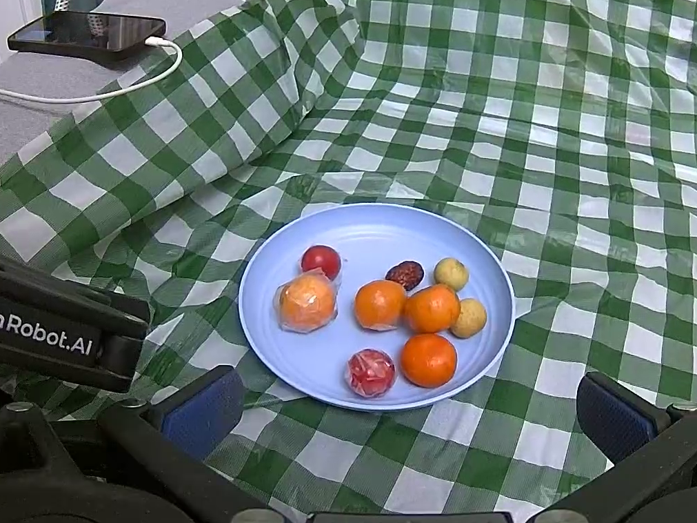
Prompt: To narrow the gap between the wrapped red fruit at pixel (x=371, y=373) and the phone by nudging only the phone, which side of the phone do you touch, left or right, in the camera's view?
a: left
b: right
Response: a

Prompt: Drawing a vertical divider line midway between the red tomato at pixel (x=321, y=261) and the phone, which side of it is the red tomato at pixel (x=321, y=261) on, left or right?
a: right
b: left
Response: a

